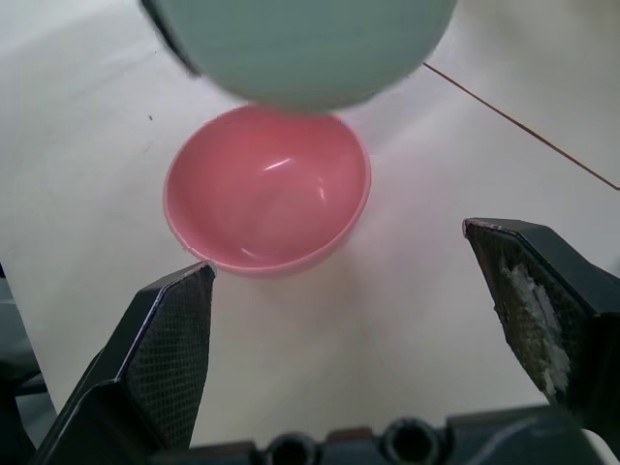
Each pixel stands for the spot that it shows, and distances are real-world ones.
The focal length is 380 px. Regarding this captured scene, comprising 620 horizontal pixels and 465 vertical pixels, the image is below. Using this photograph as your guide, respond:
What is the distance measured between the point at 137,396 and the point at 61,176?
0.299 meters

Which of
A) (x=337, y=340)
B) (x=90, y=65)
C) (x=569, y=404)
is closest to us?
(x=569, y=404)

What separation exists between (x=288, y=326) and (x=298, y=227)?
0.218ft

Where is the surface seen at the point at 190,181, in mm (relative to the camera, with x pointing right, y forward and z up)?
(-74, 246, 33)

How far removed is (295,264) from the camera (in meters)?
0.203

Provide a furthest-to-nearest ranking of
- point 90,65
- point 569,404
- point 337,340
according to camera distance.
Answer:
1. point 90,65
2. point 337,340
3. point 569,404

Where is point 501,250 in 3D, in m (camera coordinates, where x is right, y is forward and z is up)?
(0.043, 0.083, -0.004)

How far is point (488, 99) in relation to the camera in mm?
310

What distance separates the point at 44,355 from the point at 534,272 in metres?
0.273

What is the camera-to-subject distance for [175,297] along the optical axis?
0.260 ft

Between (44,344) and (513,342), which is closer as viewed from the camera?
(513,342)

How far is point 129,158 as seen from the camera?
12.02 inches

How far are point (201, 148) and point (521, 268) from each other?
0.729 ft

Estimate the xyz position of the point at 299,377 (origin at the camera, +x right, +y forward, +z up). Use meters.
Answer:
(-0.003, 0.210, -0.080)

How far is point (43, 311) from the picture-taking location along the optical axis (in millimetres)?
250

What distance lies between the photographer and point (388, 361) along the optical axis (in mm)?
214

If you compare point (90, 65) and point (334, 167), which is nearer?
point (334, 167)

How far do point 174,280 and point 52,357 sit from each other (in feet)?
0.693

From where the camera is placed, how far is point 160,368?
0.228 ft

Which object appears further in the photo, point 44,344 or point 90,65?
point 90,65

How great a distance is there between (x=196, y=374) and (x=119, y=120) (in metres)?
0.305

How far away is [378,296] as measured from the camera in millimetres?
231

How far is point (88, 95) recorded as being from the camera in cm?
34.1
